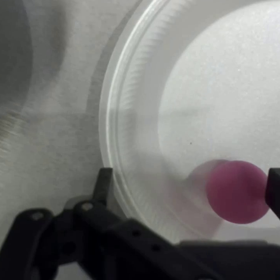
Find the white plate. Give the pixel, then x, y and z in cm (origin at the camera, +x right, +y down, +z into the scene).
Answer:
[272,97], at (9.0, -2.9, 19.7)

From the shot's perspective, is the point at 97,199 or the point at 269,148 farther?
the point at 269,148

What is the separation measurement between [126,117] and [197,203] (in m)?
0.085

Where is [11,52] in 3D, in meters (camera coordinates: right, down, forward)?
(-0.085, -0.058, 0.188)

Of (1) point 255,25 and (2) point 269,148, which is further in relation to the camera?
(2) point 269,148

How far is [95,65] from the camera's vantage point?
19.1cm

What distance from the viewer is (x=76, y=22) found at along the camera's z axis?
0.185 meters

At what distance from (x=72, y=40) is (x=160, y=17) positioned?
0.196ft

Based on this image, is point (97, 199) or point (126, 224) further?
point (97, 199)

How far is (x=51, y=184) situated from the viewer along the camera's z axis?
0.690 ft

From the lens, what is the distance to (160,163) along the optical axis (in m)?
0.202

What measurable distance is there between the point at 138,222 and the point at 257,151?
0.137m

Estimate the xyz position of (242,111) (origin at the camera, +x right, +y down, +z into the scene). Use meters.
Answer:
(0.070, -0.019, 0.198)

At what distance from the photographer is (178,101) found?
0.639 ft

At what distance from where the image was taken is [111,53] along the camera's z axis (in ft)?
0.621

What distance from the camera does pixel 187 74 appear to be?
191mm

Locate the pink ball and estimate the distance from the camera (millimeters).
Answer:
[236,192], 183 millimeters

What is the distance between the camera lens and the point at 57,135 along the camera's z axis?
0.662 ft

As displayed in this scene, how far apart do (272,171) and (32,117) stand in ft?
0.511
